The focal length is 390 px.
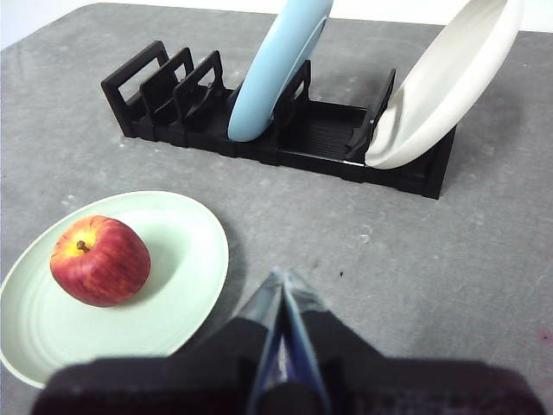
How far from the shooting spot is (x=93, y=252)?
0.30m

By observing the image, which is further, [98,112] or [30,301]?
[98,112]

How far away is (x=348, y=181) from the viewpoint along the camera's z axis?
16.70 inches

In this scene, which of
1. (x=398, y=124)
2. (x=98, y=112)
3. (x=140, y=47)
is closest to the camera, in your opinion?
(x=398, y=124)

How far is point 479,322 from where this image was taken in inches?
11.92

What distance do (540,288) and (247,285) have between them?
0.24 m

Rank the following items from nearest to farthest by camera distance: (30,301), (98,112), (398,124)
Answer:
1. (30,301)
2. (398,124)
3. (98,112)

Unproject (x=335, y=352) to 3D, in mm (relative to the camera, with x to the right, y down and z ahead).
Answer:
(11, 30, 81)

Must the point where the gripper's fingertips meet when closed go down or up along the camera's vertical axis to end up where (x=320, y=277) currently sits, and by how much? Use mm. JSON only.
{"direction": "down", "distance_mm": 38}

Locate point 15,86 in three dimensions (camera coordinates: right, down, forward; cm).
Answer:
(-44.7, -20.1, 65.0)

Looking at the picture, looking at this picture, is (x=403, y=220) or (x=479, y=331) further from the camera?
(x=403, y=220)

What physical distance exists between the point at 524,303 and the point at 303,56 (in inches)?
12.00

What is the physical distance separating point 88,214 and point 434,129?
13.08 inches

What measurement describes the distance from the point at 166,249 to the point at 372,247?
7.79 inches

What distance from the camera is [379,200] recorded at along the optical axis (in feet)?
1.31

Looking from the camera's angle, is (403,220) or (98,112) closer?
(403,220)

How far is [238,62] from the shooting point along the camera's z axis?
0.63 m

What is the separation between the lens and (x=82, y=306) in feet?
1.12

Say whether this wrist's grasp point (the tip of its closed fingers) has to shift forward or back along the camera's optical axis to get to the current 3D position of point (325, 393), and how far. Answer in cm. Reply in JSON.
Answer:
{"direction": "back", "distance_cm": 6.3}

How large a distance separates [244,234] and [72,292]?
15.5 centimetres

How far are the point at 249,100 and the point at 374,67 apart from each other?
30.6 cm

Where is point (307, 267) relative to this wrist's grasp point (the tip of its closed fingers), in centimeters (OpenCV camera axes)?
(2.2, 3.0, 22.0)

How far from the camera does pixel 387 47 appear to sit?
0.62 meters

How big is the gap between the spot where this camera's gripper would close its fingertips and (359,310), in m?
0.20

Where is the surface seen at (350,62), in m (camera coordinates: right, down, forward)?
(0.102, -0.220, 0.598)

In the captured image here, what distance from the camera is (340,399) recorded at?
0.06m

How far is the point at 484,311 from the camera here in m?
0.31
